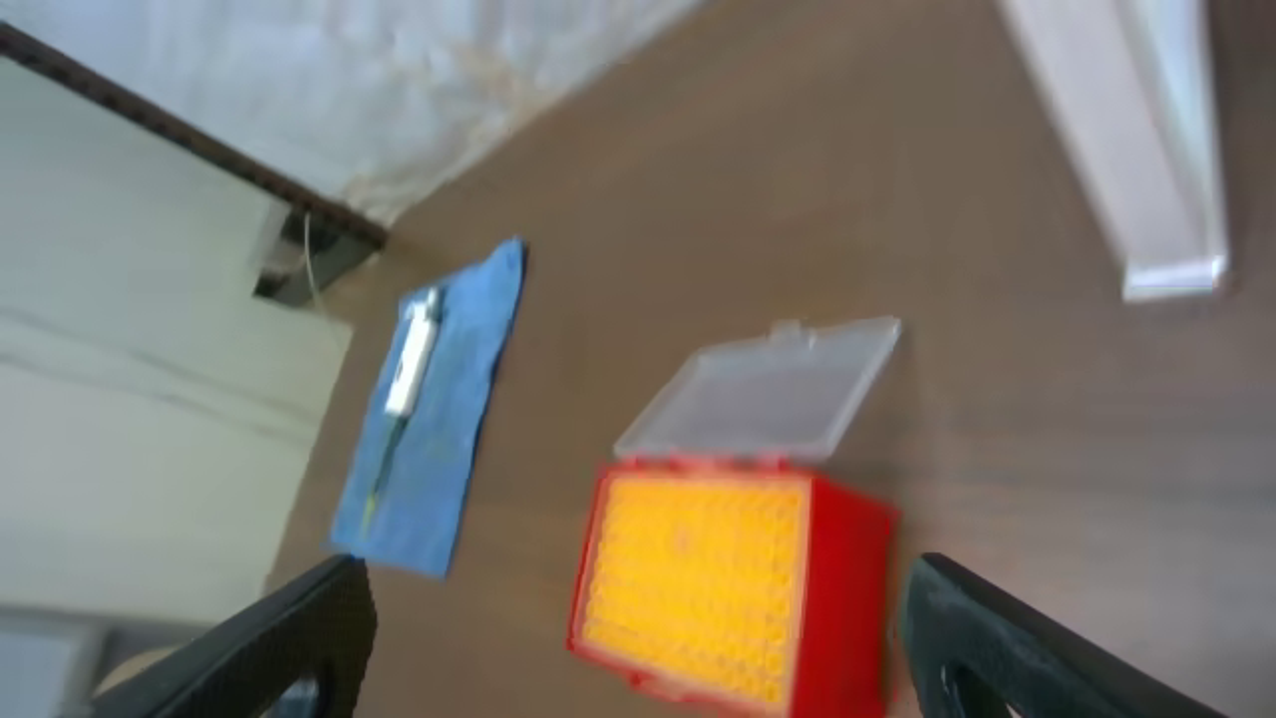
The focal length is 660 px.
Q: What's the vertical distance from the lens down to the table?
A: About 26 centimeters
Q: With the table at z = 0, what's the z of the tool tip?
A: About 19 centimeters
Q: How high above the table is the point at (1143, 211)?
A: About 4 centimeters
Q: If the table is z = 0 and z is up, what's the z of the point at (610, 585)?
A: About 6 centimeters
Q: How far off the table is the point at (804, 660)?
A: About 5 centimeters
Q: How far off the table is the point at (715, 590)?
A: About 6 centimeters
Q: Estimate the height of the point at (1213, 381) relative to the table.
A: About 0 centimeters
